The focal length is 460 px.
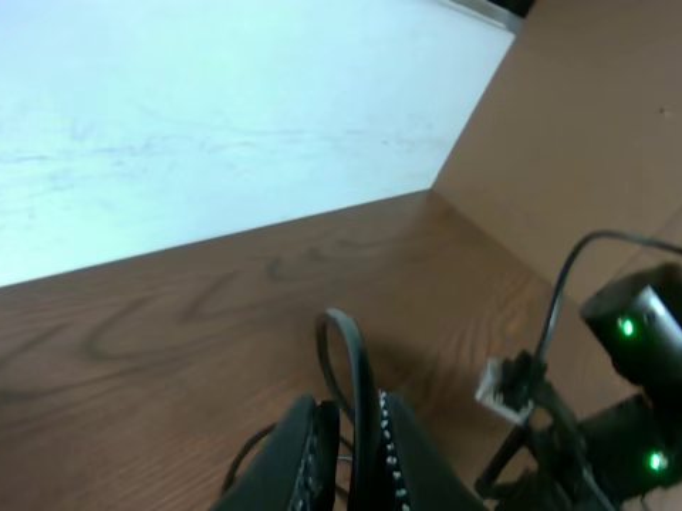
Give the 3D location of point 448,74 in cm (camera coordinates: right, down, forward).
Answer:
(18.3, -30.9, 78.3)

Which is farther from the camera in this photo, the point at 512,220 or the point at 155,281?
the point at 512,220

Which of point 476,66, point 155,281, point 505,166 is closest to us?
point 155,281

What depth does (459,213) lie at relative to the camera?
102.3cm

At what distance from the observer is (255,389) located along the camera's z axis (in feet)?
1.527

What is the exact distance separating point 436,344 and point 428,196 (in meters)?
0.467

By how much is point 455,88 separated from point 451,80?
35mm

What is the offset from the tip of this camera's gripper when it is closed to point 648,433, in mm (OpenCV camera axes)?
(200, 83, 199)

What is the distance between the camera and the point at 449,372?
1.976 feet

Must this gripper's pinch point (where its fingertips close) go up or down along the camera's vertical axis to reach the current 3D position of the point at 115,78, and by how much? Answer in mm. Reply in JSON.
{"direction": "up", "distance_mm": 185}

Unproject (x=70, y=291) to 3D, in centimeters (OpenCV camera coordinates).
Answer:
(-27.3, 3.7, 46.8)

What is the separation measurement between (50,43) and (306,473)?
397 millimetres

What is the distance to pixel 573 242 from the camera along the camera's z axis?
884 mm

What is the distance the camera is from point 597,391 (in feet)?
2.314

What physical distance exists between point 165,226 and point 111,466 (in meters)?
0.272

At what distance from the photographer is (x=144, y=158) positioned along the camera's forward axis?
0.465 m

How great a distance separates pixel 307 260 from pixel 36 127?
0.371 m

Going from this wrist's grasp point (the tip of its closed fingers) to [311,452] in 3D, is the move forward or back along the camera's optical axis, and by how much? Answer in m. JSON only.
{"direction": "back", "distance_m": 0.021}

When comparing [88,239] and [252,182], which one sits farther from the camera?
[252,182]

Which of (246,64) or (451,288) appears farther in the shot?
(451,288)

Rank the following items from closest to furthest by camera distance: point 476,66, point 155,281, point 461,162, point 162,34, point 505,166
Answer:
point 162,34 → point 155,281 → point 476,66 → point 505,166 → point 461,162

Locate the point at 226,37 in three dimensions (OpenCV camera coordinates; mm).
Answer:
(-110, -210, 445)

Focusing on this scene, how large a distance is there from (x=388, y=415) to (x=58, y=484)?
14.23 inches

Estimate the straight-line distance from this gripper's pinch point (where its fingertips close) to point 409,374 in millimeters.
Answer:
496

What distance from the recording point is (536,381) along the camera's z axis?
32.6 centimetres

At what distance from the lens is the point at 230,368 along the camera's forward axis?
473mm

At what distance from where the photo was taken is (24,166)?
1.273 feet
